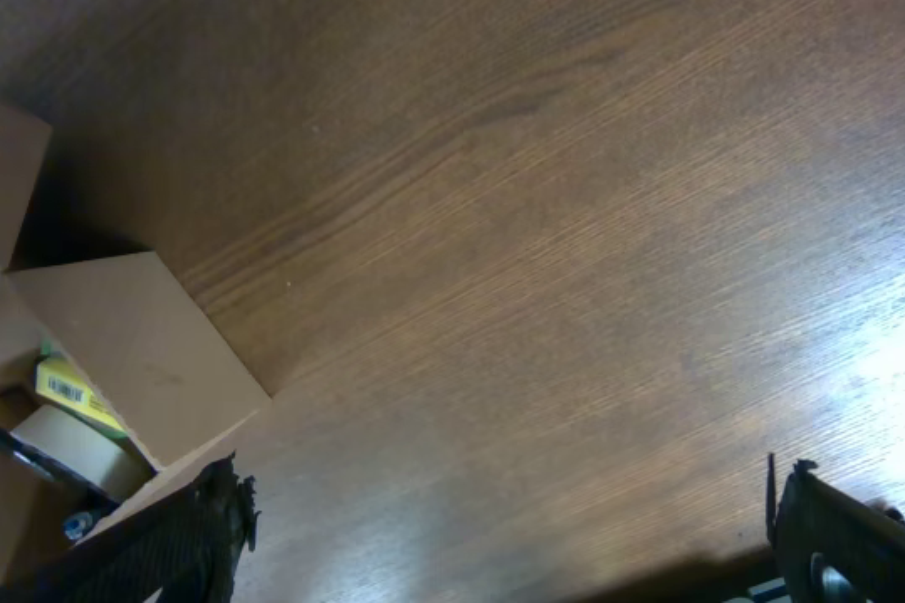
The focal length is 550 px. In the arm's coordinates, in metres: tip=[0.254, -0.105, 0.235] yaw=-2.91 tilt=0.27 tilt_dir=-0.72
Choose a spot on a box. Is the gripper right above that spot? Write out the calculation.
Box: pixel (108, 308)
Going straight down, the gripper lands at: (580, 274)
Offset right in the picture: about -0.276 m
Offset up in the picture: about -0.019 m
Picture right, in the arm's axes = (cos(yaw), sin(yaw)) = (cos(-2.91), sin(-2.91)) = (-0.973, -0.230)
Picture up, in the arm's axes = (-sin(yaw), cos(yaw)) = (0.230, -0.973)
Move = offset right * picture right + offset up * picture up = -0.276 * (-0.973, -0.230) + (-0.019) * (0.230, -0.973) = (0.264, 0.082) m
New position = tip + move = (0.254, -0.105) + (0.264, 0.082) = (0.518, -0.023) m
Distance to move = sqrt(0.264^2 + 0.082^2) = 0.276 m
Lined up (within 0.02 m)? 0.276 >= 0.02, so no
